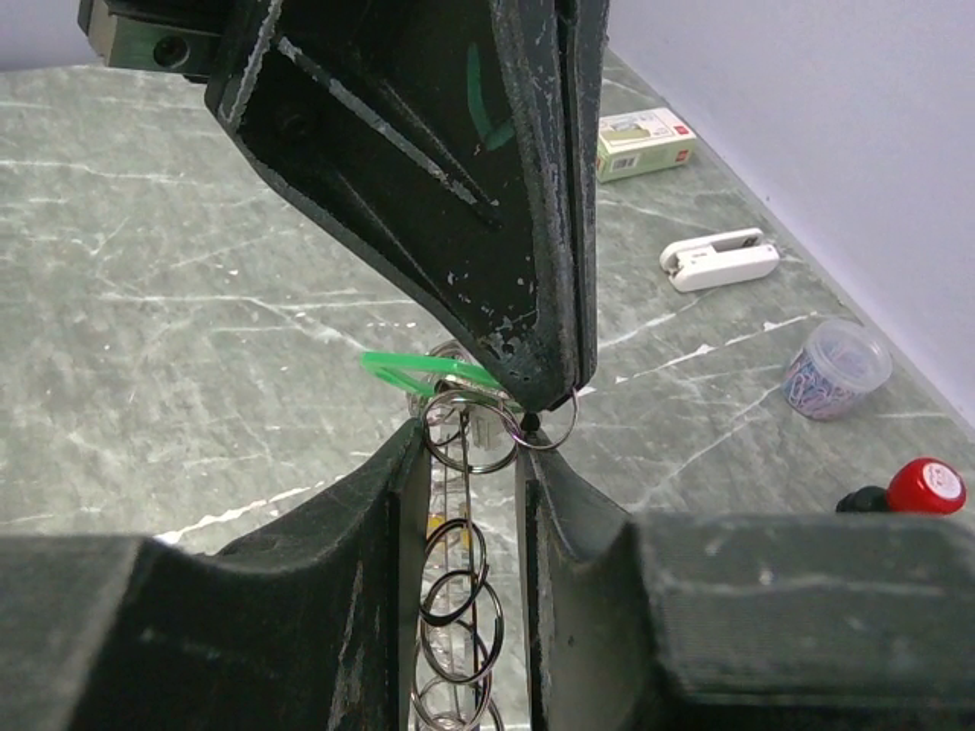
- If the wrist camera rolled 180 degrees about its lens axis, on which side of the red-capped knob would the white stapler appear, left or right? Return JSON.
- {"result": "right"}
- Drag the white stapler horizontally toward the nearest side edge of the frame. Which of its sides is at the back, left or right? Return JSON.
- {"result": "left"}
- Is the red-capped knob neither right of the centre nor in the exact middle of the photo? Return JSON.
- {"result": "no"}
